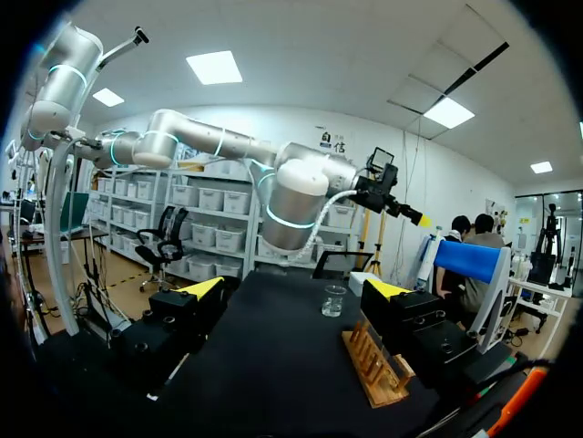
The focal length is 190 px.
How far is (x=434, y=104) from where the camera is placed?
164.7 cm

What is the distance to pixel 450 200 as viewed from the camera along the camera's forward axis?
2585 millimetres

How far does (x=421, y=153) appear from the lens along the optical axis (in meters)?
2.595

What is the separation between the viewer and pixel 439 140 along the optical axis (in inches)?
97.29

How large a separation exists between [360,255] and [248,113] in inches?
98.78

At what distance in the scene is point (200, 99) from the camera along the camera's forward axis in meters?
2.393

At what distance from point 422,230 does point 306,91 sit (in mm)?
2653

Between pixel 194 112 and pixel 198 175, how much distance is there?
1.461m

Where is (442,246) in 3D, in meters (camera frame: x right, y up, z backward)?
(0.376, -0.085, -0.383)

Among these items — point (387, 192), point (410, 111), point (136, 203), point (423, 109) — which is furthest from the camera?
point (136, 203)

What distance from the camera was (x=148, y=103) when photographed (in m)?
2.265

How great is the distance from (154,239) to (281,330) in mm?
2401

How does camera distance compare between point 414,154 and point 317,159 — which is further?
point 414,154

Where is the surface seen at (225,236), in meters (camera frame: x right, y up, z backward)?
(-0.747, -0.248, -1.951)

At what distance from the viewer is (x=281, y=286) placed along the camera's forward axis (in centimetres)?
70.8

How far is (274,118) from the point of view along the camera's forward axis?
101.38 inches

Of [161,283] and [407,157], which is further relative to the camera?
[407,157]
